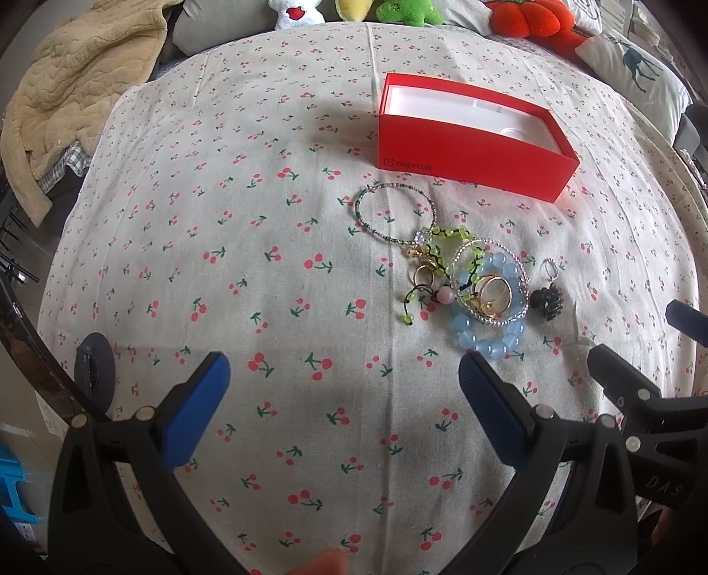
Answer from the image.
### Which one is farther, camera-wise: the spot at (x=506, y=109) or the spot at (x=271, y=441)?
The spot at (x=506, y=109)

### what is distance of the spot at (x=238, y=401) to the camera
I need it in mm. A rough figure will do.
142 mm

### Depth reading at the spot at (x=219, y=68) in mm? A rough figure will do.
337 mm

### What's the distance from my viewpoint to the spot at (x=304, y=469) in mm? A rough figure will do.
123 mm

